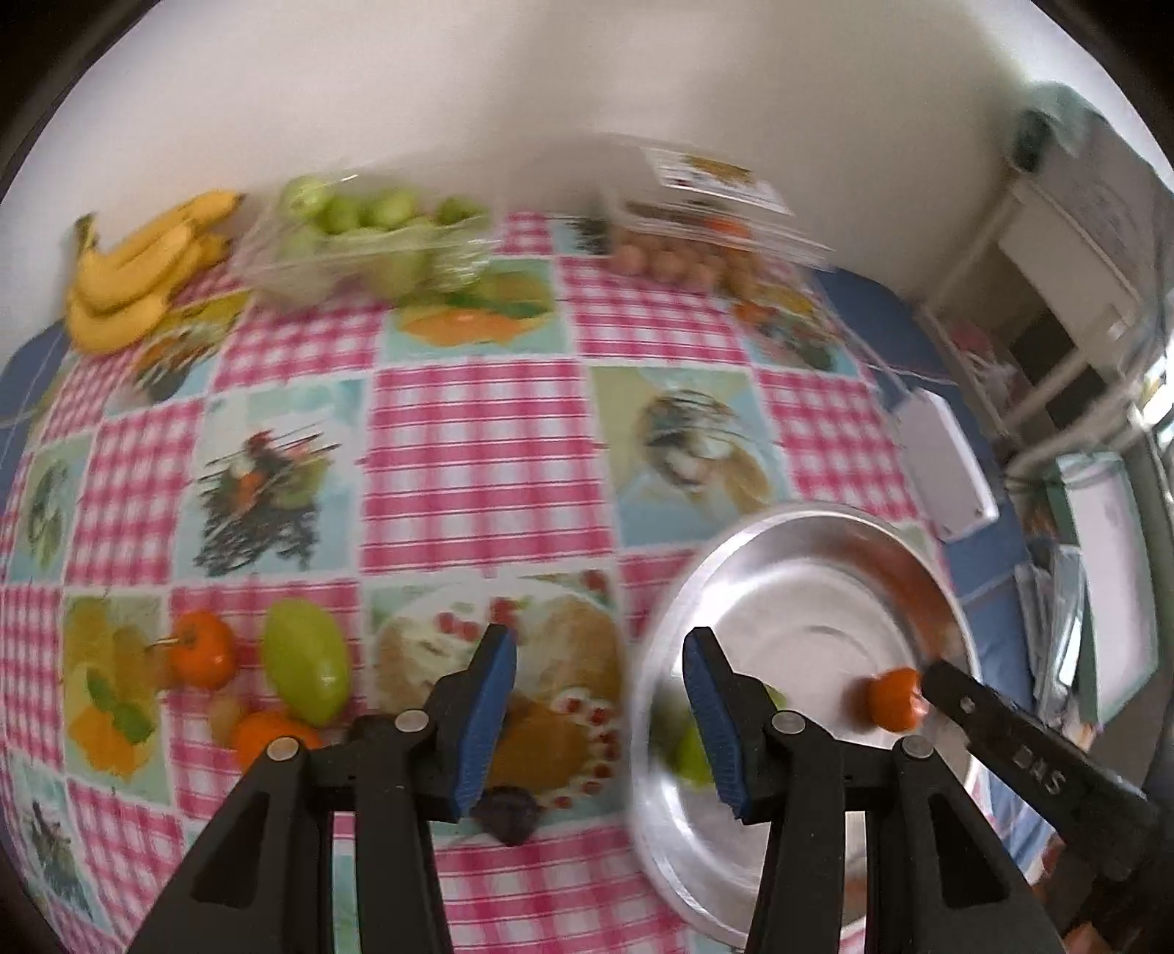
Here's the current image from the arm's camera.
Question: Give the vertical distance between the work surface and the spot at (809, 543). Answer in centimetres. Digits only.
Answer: 2

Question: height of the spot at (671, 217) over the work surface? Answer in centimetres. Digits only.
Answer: 7

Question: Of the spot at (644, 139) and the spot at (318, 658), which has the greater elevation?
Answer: spot at (644, 139)

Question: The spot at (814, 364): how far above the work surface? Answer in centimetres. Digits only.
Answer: 0

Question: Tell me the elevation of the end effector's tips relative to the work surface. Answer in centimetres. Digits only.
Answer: 7

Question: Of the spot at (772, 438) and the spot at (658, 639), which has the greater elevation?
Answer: spot at (658, 639)

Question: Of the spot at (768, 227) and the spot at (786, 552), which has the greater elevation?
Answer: spot at (768, 227)

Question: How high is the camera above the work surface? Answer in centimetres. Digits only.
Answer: 20

